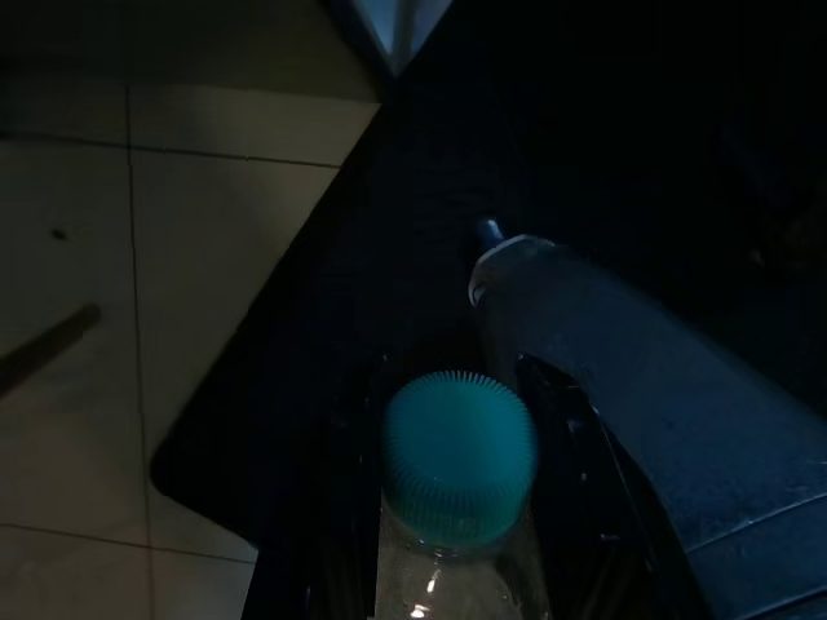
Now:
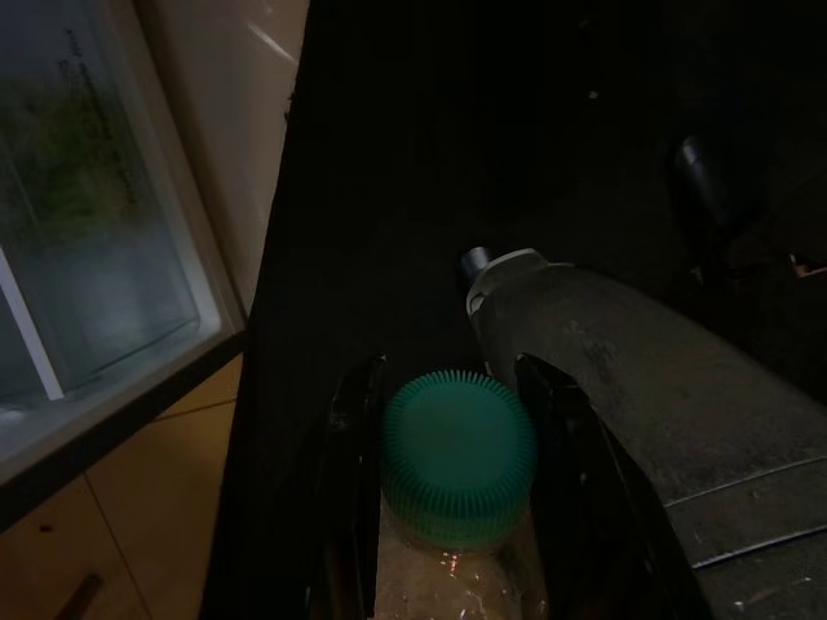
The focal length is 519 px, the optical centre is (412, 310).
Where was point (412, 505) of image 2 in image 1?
on the gripper
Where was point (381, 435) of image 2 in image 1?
on the gripper
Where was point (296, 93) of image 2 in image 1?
out of view
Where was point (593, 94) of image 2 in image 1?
out of view
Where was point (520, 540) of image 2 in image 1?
on the gripper
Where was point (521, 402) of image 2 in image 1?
on the gripper
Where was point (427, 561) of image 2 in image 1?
moved
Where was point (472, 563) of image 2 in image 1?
moved
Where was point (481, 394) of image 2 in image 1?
on the gripper
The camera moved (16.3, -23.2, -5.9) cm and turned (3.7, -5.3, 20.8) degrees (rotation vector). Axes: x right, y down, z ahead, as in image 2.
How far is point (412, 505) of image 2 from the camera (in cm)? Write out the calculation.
Same point in image 1: it moves with the camera, so can't triangulate
Depth ≈ 8.8 cm
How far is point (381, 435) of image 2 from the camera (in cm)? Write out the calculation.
Same point in image 1: it moves with the camera, so can't triangulate
Depth ≈ 9.3 cm
